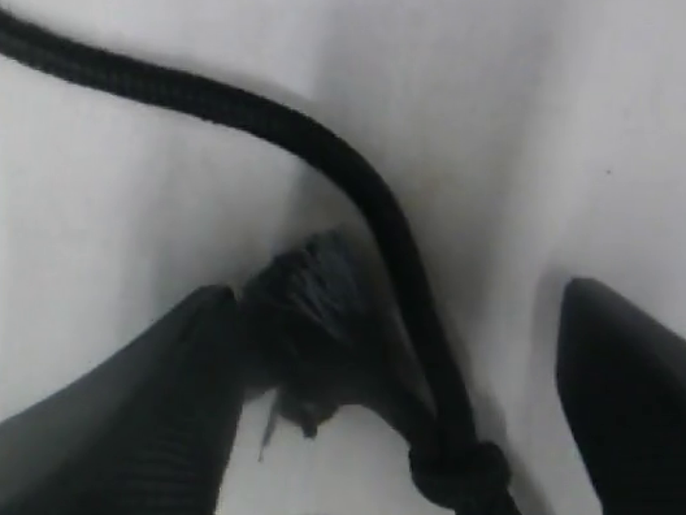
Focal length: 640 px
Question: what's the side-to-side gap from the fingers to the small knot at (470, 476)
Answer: Looks like 13 millimeters right.

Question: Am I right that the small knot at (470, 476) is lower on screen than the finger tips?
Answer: Yes.

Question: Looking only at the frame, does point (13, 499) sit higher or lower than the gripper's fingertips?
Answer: Point (13, 499) is lower in the frame.

